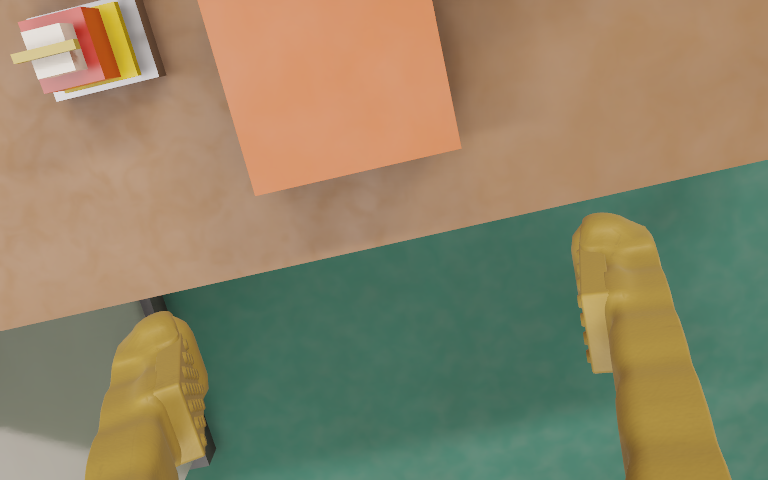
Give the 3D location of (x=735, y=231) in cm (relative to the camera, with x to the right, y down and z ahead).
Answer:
(68.4, -1.7, 129.8)

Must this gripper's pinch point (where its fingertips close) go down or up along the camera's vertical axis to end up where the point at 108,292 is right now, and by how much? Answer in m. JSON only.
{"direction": "down", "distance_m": 0.027}

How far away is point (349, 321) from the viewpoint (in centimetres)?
134.8

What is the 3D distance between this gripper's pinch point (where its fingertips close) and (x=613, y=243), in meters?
0.059

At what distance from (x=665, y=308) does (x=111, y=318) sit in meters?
1.155

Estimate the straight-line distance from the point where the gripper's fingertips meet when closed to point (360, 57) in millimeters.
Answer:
291

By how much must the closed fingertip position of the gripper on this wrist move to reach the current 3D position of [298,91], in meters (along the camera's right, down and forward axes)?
(-0.056, -0.114, 0.264)

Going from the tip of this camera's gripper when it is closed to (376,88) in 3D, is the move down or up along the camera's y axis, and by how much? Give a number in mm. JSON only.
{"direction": "up", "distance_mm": 116}

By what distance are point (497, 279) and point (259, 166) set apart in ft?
3.068

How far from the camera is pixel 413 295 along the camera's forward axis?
1.332 metres

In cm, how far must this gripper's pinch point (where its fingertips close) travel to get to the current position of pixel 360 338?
120.1

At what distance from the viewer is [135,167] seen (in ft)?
1.735

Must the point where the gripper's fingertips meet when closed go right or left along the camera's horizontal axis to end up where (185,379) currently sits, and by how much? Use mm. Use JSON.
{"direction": "left", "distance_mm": 44}

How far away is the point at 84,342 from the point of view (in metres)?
1.044

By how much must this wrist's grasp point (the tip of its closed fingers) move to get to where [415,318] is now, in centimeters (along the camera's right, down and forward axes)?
(6.4, 14.2, 117.4)

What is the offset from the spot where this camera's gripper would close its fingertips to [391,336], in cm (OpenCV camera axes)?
(1.5, 18.0, 118.5)

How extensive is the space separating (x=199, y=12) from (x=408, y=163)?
0.193m

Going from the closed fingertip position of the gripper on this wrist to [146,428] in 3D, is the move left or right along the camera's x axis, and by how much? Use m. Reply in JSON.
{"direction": "left", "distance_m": 0.044}

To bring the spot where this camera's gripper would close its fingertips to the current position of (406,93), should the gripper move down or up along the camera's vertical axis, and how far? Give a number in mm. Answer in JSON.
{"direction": "up", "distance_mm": 113}

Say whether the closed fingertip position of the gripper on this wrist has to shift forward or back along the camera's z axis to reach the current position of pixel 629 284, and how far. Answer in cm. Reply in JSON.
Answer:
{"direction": "back", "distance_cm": 4.1}
